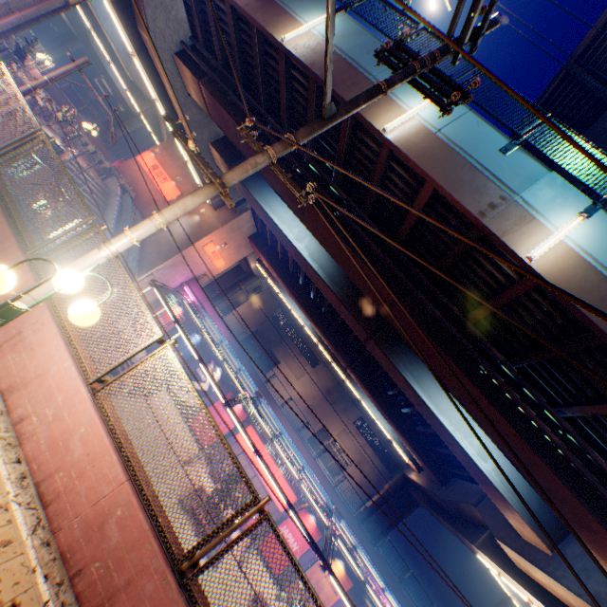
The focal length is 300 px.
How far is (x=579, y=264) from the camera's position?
7.03 metres

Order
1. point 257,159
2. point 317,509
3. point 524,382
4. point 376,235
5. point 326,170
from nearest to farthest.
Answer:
point 257,159 → point 524,382 → point 376,235 → point 326,170 → point 317,509

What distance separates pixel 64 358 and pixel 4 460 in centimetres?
131

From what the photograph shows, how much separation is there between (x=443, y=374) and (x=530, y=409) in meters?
2.61

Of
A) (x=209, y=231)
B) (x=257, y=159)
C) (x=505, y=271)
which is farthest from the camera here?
(x=209, y=231)

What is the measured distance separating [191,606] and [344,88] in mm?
11719

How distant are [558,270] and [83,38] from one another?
194 ft

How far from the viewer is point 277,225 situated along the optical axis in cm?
1806

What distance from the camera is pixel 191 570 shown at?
149 inches

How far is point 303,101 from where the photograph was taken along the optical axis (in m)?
11.3

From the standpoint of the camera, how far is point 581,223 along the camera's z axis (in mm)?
7336

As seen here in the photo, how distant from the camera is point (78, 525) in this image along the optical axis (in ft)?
11.9

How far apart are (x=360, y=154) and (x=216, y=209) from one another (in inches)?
790

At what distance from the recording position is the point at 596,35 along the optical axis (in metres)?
14.9

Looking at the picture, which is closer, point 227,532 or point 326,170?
point 227,532

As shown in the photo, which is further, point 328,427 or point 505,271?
point 328,427

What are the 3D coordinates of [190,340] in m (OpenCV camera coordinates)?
(-5.30, 1.71, 14.18)

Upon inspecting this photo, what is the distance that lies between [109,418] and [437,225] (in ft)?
14.8

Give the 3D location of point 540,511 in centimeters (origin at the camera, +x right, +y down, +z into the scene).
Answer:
(1005, 884, 1289)

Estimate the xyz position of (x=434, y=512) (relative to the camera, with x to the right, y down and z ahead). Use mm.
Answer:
(10313, 16419, 23828)

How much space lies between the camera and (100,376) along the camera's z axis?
4.16 m

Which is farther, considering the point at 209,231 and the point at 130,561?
the point at 209,231

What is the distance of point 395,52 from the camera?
5445mm
